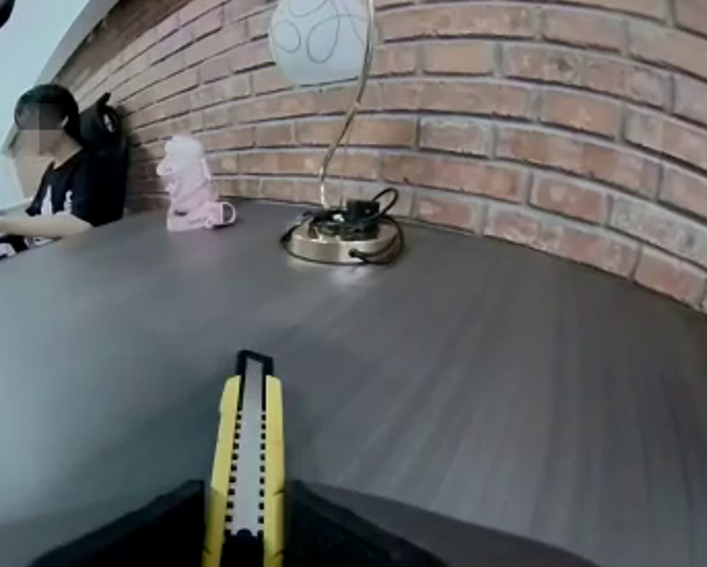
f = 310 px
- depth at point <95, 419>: 12.8cm
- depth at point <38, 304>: 23.9cm
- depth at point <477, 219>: 52.0cm
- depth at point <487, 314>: 29.3cm
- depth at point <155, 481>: 10.7cm
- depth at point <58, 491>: 8.4cm
